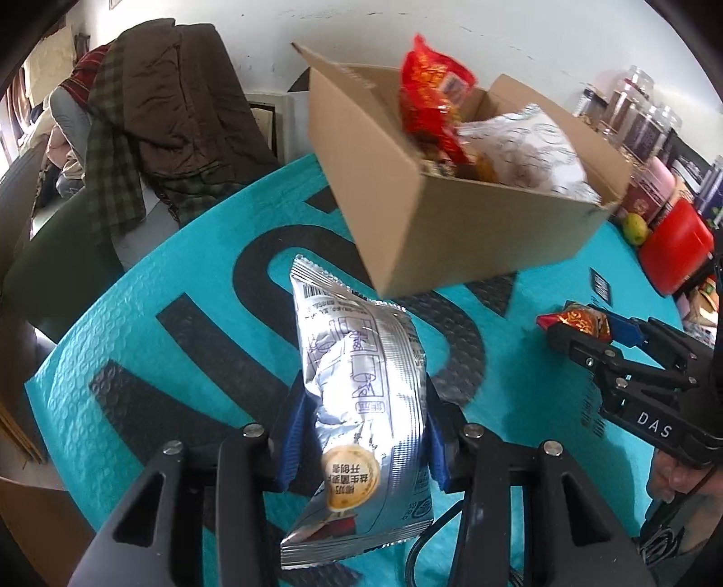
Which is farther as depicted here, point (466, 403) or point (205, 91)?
point (205, 91)

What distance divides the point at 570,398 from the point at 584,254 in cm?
18.8

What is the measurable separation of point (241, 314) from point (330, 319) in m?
0.075

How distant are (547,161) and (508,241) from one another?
0.063m

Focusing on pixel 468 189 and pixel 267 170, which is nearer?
pixel 468 189

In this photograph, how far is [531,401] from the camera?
143 millimetres

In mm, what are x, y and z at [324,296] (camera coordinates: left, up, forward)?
(14, 3, 106)

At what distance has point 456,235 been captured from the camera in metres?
0.125

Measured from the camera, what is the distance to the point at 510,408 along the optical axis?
139mm

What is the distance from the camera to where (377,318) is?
4.10 inches

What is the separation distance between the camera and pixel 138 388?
0.108m

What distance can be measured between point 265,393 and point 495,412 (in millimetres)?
126

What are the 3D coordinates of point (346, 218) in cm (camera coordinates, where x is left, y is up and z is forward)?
(1.0, 6.2, 19.0)

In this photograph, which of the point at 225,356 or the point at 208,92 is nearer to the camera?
the point at 225,356

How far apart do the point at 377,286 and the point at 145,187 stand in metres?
0.608

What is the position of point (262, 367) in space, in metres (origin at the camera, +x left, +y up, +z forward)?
(0.051, -0.032, 0.135)

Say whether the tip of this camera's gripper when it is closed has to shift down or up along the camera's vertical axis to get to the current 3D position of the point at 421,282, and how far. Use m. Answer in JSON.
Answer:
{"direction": "up", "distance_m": 0.048}

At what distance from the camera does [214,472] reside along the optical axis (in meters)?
0.064

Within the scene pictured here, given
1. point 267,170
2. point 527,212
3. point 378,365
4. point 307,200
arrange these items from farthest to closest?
point 267,170
point 307,200
point 527,212
point 378,365

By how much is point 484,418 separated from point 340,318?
10.3cm

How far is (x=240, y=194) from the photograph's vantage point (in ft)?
0.650

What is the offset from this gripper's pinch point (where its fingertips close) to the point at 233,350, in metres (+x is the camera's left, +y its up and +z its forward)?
(0.067, 0.011, 0.005)

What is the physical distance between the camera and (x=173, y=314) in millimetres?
136

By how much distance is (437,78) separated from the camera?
14.7cm

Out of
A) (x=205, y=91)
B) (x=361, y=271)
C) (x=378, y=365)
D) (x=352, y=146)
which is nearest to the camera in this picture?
(x=378, y=365)

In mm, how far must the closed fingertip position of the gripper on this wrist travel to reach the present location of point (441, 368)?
49

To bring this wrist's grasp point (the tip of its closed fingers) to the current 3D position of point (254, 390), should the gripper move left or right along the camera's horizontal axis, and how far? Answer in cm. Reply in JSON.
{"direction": "left", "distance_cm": 5.3}
